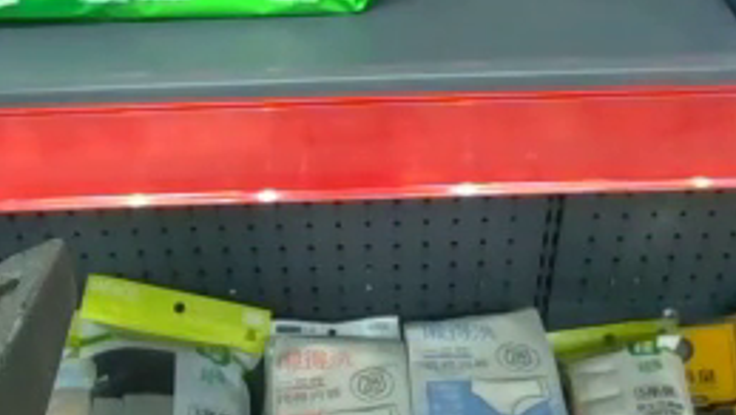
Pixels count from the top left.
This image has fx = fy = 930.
How long would a straight line from the surface at column 603, row 61 to the surface at column 711, row 41 be? Tell me briefly. Roughly 4.8cm.
Give me the range from the camera to the surface at column 95, row 171. Answer in a sentence. That's 35.8cm.
Does the surface at column 558, row 302 appear deeper in the image than the surface at column 603, row 61? Answer yes or no. yes
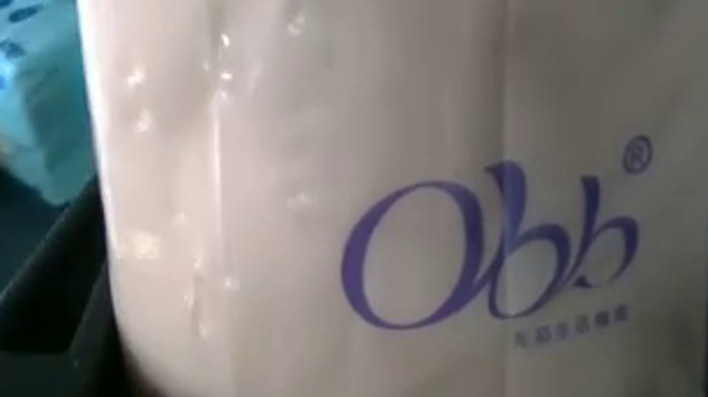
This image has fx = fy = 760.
How long would a straight line from the surface at column 12, row 165 to the surface at column 98, row 333 be? Tell me briefly. Roughly 44.2cm.
Give me the range from the camera to the surface at column 98, row 333. Answer in a sentence. That's 8.3cm.
Does the surface at column 12, row 165 appear deeper in the image than the surface at column 321, row 370? Answer yes or no. yes
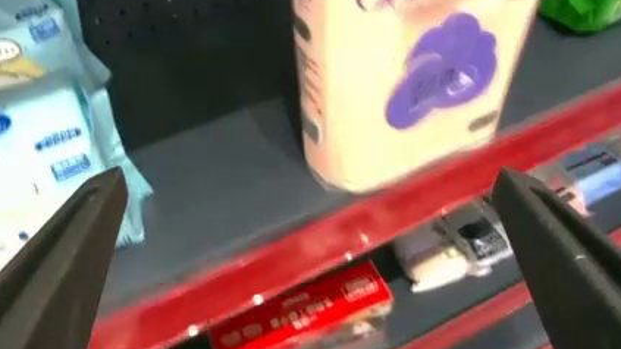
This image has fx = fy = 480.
How long would a straight line from the surface at column 407, row 203 to the surface at column 234, row 213 be? Tell me briefly. Roughly 13.3cm.
Give me the range from the camera to the surface at column 22, row 94. Answer in a sentence. That's 29.0cm.
Does the surface at column 398, row 282 appear deeper in the image than the surface at column 234, row 213? Answer yes or no. yes
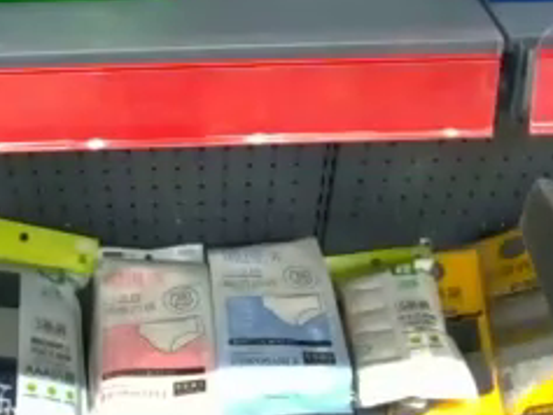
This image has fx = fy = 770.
How long would a straight line from the surface at column 40, row 409 to the surface at column 26, row 304 be? Tell me briefly. Roughly 11.2cm.
Give me the range from the camera to the surface at column 26, row 304. Answer in a sentence. That's 71.0cm.
Does the surface at column 40, row 409 appear deeper in the image than the surface at column 376, row 8? Answer yes or no. yes
